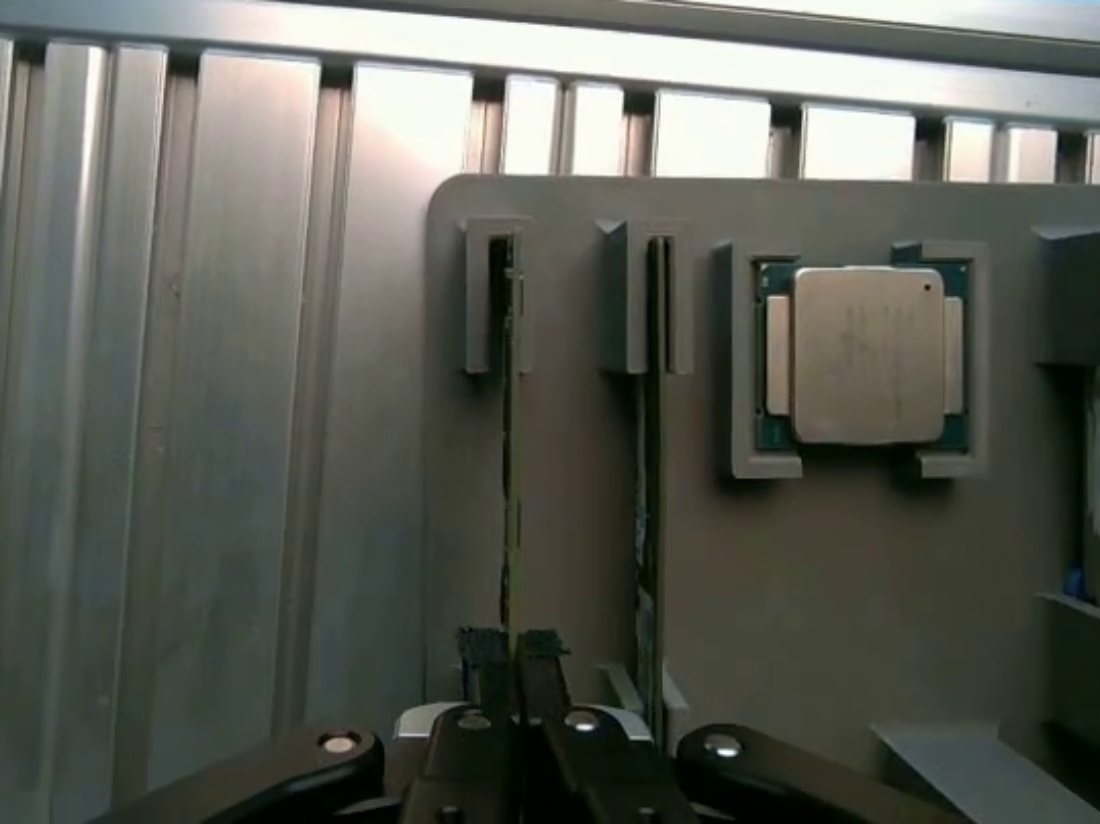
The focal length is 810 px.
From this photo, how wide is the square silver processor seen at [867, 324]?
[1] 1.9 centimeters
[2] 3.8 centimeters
2
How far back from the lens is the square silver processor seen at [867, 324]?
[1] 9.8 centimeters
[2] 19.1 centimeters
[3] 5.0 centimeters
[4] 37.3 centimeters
2
